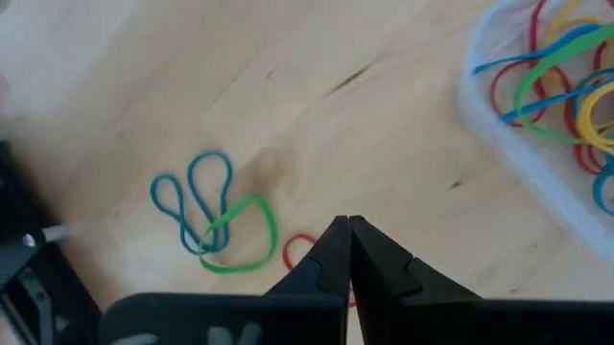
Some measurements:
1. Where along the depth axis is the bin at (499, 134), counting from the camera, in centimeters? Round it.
17 cm
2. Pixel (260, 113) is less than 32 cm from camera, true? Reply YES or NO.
YES
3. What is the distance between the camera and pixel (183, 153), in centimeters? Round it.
23 cm
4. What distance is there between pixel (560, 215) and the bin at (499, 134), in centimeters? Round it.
5 cm
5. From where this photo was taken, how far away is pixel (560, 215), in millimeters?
167 mm
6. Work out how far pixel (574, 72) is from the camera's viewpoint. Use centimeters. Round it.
15 cm
